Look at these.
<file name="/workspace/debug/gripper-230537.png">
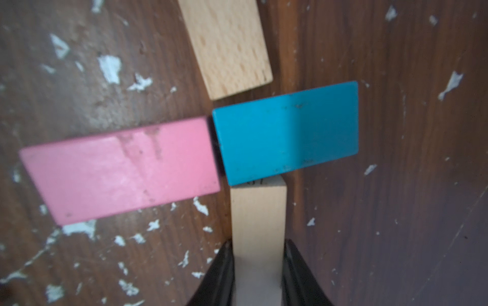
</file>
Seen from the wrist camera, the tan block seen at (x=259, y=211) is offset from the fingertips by 0.3 centimetres right.
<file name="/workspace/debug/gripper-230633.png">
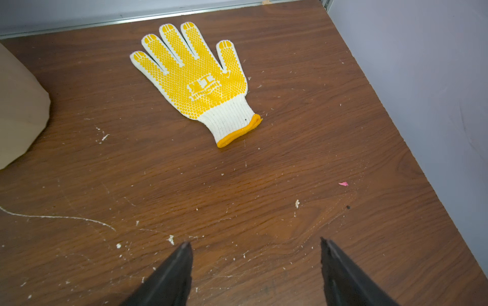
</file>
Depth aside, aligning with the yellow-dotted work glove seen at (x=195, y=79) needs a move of 9.1 centimetres left and 6.6 centimetres up.
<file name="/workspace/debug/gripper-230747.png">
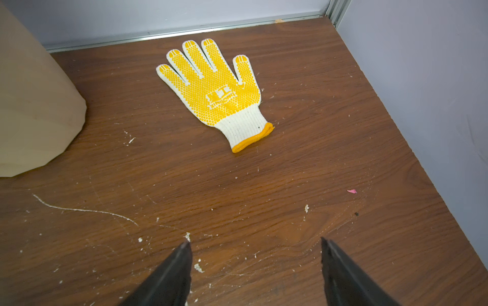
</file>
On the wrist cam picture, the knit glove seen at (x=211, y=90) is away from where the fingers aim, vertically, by 4.8 centimetres up.
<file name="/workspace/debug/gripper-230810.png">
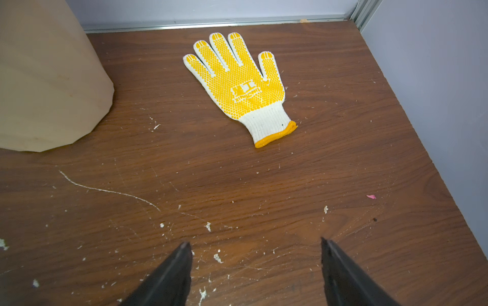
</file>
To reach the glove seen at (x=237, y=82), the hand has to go left.
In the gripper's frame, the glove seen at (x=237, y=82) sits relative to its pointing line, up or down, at 5.9 centimetres up.
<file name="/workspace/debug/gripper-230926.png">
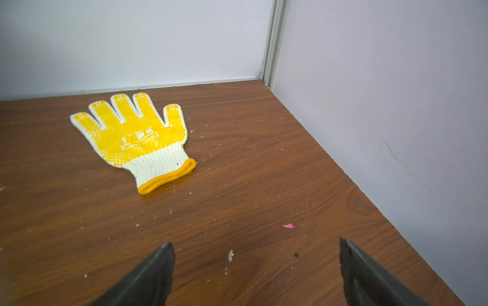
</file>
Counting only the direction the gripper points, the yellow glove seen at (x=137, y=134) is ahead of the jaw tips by 19.7 centimetres.
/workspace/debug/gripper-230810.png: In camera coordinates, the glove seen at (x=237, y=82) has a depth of 29.5 centimetres.
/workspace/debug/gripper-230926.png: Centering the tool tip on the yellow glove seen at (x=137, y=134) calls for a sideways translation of 18.9 centimetres left.
